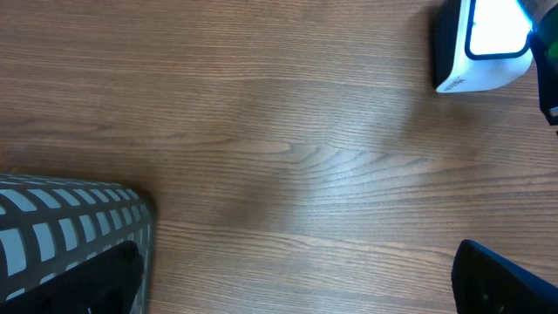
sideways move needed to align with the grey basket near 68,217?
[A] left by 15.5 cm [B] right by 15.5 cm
[A]
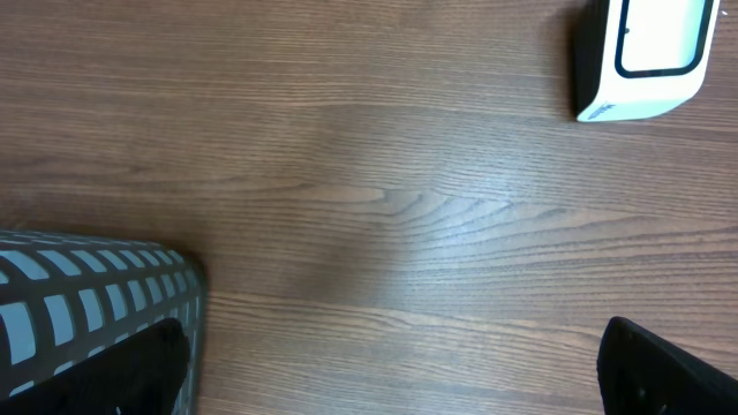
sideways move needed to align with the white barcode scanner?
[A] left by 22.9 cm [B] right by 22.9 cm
[B]
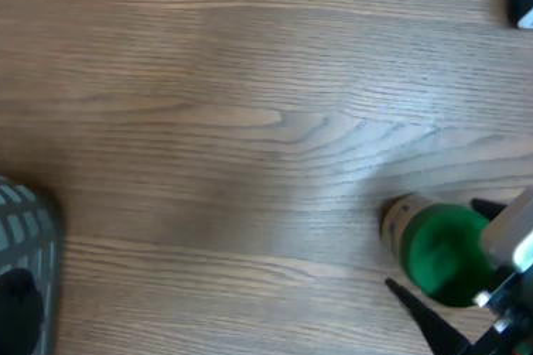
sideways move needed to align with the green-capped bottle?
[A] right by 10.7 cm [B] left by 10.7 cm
[A]
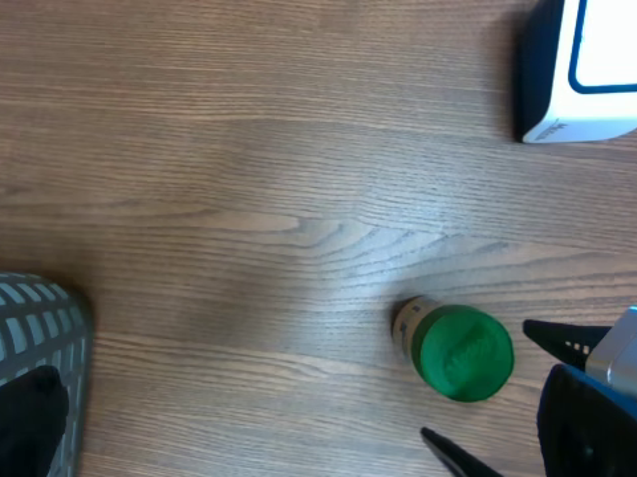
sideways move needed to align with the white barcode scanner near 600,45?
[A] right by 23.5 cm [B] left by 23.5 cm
[A]
